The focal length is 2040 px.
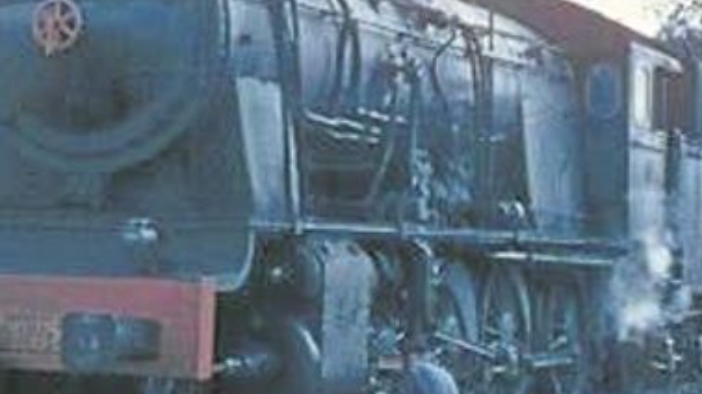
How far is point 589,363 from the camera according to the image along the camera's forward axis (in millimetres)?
18101

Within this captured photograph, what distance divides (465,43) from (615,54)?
298 cm

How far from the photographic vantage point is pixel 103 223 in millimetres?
12085

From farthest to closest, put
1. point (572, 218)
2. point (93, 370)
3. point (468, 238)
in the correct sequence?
1. point (572, 218)
2. point (468, 238)
3. point (93, 370)

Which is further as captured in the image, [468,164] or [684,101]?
[684,101]

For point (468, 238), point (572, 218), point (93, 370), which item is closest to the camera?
point (93, 370)

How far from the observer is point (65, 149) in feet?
40.3

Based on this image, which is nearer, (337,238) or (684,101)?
(337,238)

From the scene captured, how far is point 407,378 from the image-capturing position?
12961mm

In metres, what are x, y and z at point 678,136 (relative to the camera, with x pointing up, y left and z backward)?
(0.57, -3.11, -19.30)

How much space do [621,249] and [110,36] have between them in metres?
6.91

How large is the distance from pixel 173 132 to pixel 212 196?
0.44 m

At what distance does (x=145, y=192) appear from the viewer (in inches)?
483

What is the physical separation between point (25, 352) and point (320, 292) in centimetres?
188

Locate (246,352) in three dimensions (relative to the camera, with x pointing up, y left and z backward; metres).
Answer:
(-0.92, 0.62, -12.11)

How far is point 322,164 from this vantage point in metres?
13.3

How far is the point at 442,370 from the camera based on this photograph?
13.1m

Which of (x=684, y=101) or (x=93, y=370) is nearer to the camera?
(x=93, y=370)

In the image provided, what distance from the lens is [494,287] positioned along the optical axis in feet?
51.4

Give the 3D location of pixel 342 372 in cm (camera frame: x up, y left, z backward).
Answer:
(-107, 5, -1246)

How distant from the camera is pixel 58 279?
11135mm

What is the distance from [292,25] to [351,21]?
2.82 feet

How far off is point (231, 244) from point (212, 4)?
1400mm
